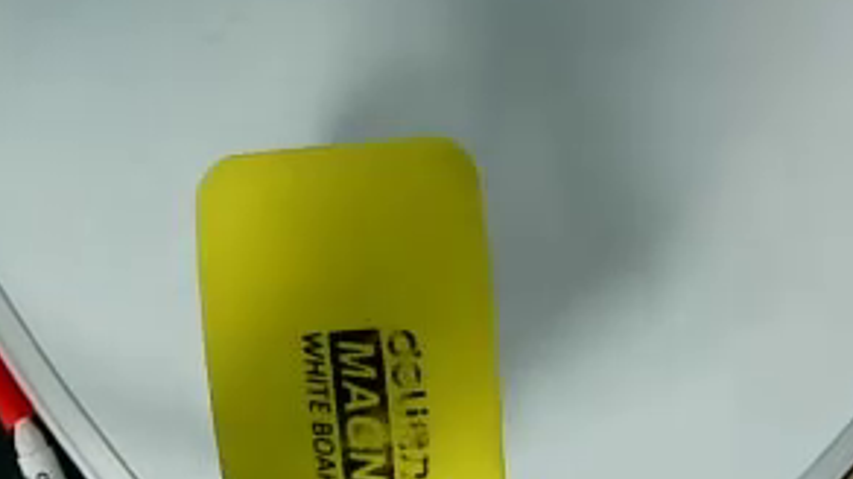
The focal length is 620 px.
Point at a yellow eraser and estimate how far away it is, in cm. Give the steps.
Position in the image: (343, 258)
Edge pixels: (220, 450), (497, 426)
Span in pixels = sqrt((497 - 220)**2 + (450 - 426)**2) = 278 px
Actual span ~ 4.5 cm
Distance from the camera = focal length * actual span / span in pixels = 620 * 4.5 / 278 = 10.0 cm
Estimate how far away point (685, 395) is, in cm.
18.2
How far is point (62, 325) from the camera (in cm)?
19.6
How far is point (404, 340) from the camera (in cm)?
9.7
